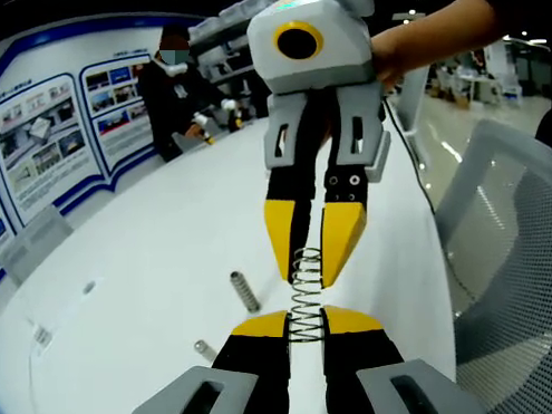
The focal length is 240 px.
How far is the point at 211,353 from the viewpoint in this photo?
16.7 cm

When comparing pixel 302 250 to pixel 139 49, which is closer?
pixel 302 250

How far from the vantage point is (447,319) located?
165mm

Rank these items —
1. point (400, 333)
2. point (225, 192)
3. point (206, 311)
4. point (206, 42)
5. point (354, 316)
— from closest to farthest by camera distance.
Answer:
point (354, 316) < point (400, 333) < point (206, 311) < point (225, 192) < point (206, 42)

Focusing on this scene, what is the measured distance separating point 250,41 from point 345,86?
0.07 meters

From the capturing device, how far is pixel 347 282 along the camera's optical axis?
0.25 metres

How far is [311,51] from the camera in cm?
11.2

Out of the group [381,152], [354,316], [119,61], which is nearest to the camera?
[354,316]

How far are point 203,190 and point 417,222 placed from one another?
550mm

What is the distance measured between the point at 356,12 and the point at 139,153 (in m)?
2.62

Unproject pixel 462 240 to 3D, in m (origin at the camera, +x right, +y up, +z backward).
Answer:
(0.238, -0.046, -0.233)

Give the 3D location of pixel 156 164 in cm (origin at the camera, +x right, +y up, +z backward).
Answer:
(-136.2, 46.6, -241.0)

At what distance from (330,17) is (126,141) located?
2.56 meters

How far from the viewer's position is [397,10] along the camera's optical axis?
2990 millimetres

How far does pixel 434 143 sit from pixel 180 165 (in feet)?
8.60

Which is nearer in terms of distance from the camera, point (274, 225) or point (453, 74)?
point (274, 225)

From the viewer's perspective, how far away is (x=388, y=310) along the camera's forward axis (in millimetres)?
204

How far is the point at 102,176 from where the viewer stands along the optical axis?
70.72 inches

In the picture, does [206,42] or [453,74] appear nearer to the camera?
[206,42]

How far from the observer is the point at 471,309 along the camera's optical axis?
0.571ft

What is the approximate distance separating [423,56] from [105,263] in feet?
2.18

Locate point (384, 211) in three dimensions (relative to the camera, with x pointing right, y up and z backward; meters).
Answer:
(0.171, -0.008, -0.348)

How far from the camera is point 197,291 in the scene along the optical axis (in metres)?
0.30
